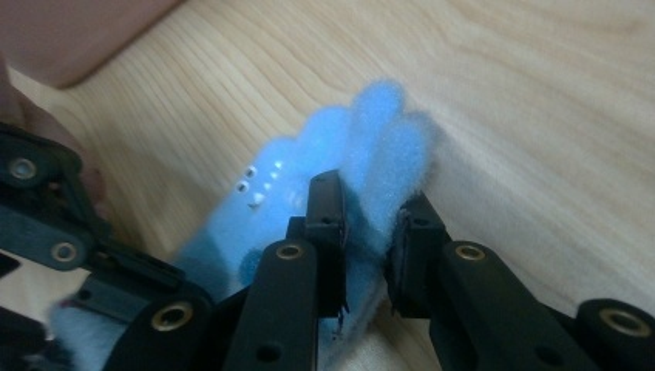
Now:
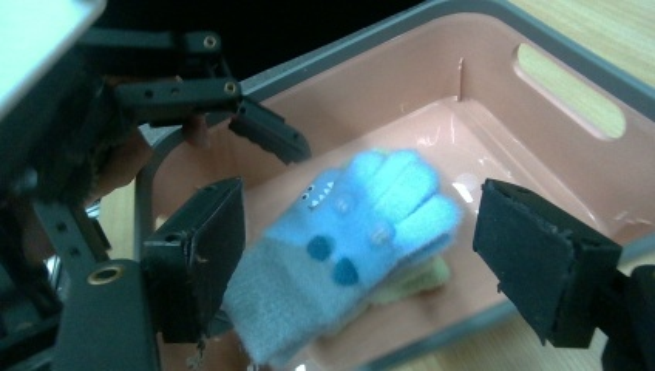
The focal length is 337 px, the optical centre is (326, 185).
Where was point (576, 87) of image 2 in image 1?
out of view
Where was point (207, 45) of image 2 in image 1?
moved
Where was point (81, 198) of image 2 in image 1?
moved
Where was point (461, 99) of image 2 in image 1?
out of view
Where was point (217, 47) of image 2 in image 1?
moved
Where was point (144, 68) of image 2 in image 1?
moved
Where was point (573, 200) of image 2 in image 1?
out of view
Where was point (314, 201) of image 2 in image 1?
moved
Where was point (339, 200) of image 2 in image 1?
moved
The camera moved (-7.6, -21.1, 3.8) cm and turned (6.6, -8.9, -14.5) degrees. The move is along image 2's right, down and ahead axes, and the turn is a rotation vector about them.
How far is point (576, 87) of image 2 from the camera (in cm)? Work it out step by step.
In image 1: out of view, so can't triangulate
Depth ≈ 26.3 cm
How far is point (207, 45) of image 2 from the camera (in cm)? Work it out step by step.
In image 1: it moved, so can't triangulate
Depth ≈ 15.2 cm
